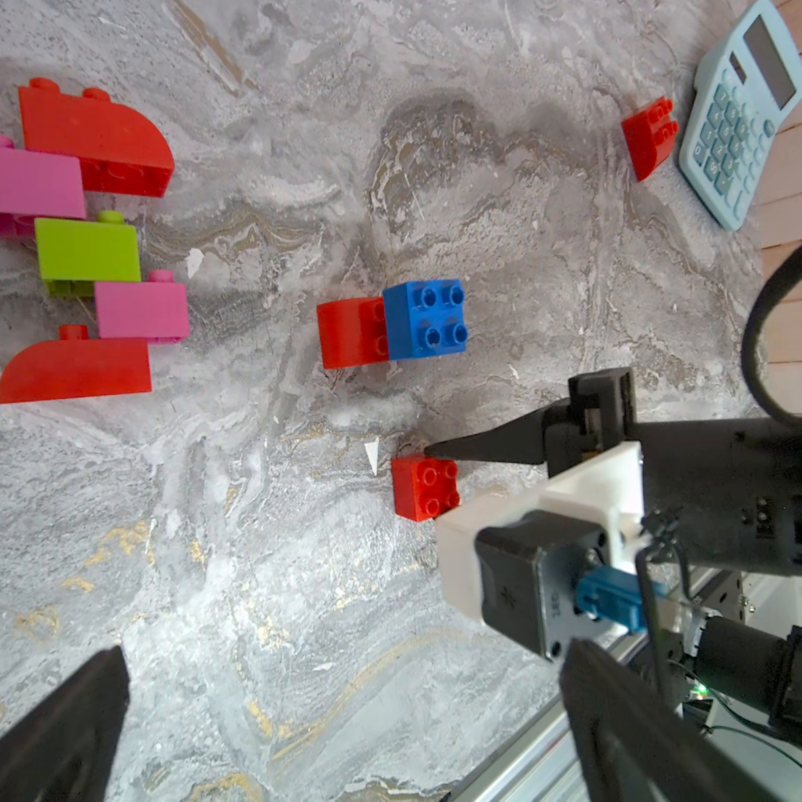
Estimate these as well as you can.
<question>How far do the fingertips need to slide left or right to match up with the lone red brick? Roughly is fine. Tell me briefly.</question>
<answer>Looks like 0.24 meters right.</answer>
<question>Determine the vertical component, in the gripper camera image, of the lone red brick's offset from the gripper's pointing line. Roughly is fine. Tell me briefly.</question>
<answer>Approximately 0.11 meters up.</answer>
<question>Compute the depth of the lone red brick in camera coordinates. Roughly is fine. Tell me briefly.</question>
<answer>Somewhere near 0.35 meters.</answer>
